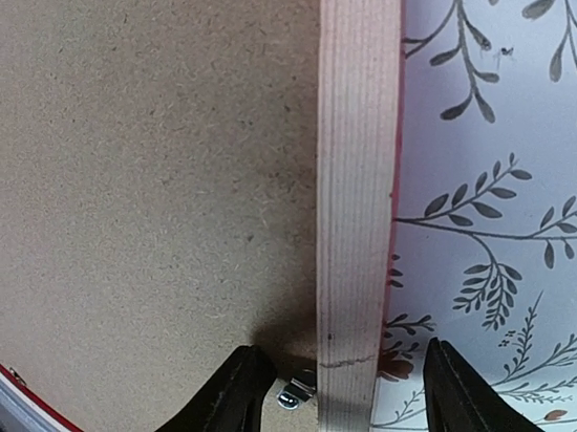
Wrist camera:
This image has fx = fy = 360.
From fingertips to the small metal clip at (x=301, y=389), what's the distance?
Approx. 1.0 inches

